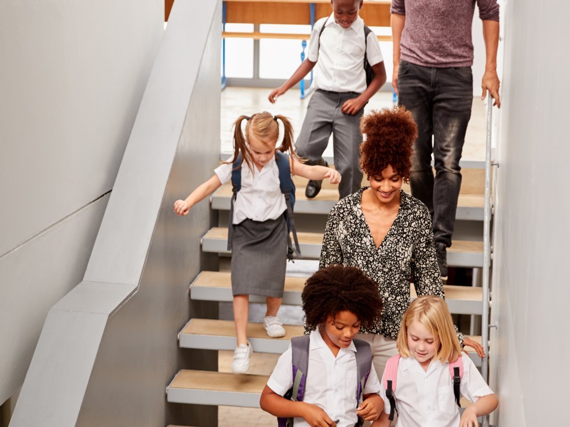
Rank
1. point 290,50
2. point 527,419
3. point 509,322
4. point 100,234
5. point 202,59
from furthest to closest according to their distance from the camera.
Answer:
point 290,50 > point 202,59 > point 100,234 > point 509,322 > point 527,419

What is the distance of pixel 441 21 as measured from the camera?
4.17m

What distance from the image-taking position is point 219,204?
17.0 feet

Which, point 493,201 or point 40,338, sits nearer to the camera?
point 40,338

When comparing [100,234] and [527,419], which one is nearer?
[527,419]

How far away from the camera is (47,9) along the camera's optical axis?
3.45 metres

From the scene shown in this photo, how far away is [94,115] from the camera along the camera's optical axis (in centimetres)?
401

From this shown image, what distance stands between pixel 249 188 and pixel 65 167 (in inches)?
37.2

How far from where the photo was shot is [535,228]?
2.00m

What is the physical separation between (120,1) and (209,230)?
1.53 metres

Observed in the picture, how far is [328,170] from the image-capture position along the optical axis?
3.99 m

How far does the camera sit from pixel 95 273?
3703 millimetres

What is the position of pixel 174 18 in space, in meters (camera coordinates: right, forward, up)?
(-0.64, 4.67, 1.13)

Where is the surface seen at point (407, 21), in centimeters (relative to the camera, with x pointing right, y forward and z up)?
(65, 432, 103)

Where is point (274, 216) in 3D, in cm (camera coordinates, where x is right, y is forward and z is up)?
(-6, 417, -2)

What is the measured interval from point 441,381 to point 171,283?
172cm

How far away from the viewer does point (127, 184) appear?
13.1 ft

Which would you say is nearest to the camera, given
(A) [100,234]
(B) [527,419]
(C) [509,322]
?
(B) [527,419]

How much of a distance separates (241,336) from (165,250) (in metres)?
0.59

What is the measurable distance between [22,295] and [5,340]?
210mm

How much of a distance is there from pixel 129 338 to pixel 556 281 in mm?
2487

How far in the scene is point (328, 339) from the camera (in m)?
3.27
